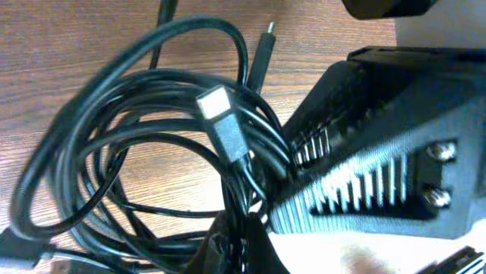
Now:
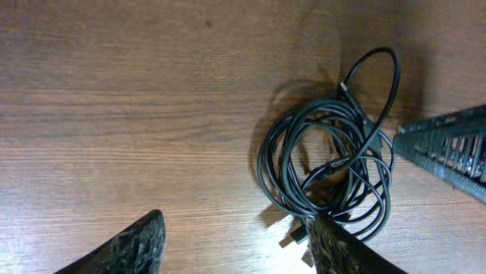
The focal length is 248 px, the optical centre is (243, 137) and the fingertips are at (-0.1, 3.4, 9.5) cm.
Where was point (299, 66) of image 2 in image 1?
[142, 27]
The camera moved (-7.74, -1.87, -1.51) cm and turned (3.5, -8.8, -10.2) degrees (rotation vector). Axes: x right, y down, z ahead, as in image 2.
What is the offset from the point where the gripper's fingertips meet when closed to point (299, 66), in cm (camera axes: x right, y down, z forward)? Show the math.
Same point in image 1: (142, 27)
Lens distortion: small
With the camera's turn undone = (142, 27) rotated by (-3.5, 8.8, 10.2) degrees = (204, 37)
Disparity in x = 204 - 299 = -95 px
Pixels from centre = 204 - 243 = -39 px
Depth = (focal length · move right - pixels from centre · move ahead) / disparity = (248 · (-7.74) - (-39) · (-1.51)) / (-95) = (-1919.52 - 58.89) / (-95) = -1978.41 / (-95) = 20.8 cm
Right of the camera = (x - centre x) · depth / focal length = (299 - 243) · 20.8 / 248 = 4.7 cm
Down from the camera = (y - centre y) · depth / focal length = (66 - 137) · 20.8 / 248 = -6.0 cm
Offset = (right, down, depth) - fingertips = (4.7, -6.0, 20.8) - (-0.1, 3.4, 9.5) = (4.8, -9.4, 11.3) cm
Is that point where the fingertips would close? no
